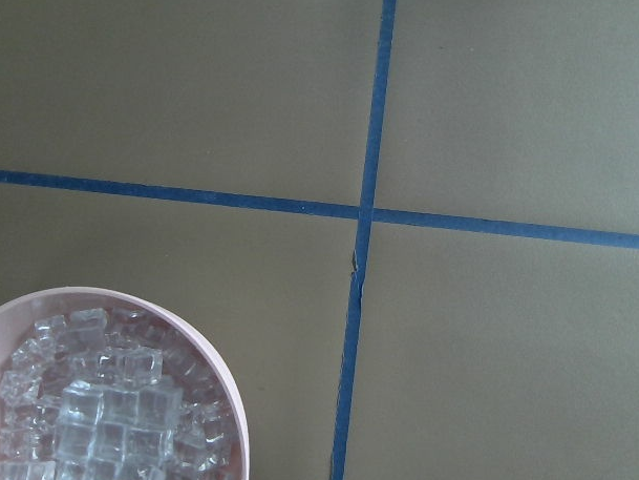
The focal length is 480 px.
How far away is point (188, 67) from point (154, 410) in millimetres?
256

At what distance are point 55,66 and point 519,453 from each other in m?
0.466

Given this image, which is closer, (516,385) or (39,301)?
(39,301)

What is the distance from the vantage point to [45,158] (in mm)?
388

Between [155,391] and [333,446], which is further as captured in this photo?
[333,446]

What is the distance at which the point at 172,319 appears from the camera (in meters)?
0.278

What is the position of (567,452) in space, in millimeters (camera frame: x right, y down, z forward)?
(178, 152, 349)

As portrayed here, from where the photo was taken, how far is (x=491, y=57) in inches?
14.43

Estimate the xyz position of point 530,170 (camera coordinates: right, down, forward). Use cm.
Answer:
(15.6, -5.1, 36.1)

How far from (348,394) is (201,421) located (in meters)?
0.109

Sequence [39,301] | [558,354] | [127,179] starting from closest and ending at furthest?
[39,301] → [558,354] → [127,179]

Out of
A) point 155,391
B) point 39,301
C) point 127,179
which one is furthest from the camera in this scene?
point 127,179

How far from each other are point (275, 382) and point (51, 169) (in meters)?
0.245

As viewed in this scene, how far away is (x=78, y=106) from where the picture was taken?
38.8cm

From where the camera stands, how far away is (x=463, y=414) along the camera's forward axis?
0.356 meters

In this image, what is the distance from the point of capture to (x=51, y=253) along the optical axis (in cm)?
38.3

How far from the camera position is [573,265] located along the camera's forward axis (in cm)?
35.6

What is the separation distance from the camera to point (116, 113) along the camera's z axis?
385 millimetres

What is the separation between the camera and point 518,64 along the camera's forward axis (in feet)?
1.197

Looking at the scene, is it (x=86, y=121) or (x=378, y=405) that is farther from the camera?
(x=86, y=121)

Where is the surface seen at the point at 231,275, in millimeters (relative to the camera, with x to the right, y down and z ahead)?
(-68, 27, 372)

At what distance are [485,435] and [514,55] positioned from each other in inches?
11.13

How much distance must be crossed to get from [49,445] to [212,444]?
114 millimetres
